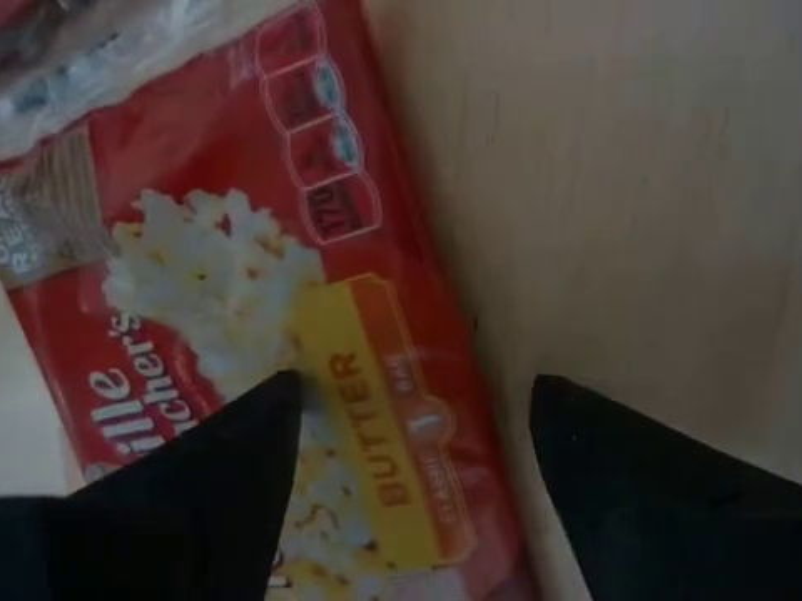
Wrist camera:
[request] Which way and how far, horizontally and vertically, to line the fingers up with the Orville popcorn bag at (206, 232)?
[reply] 4.4 cm left, 3.2 cm up
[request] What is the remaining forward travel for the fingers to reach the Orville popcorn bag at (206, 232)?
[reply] 1.1 cm
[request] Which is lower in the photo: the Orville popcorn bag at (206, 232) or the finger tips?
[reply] the finger tips
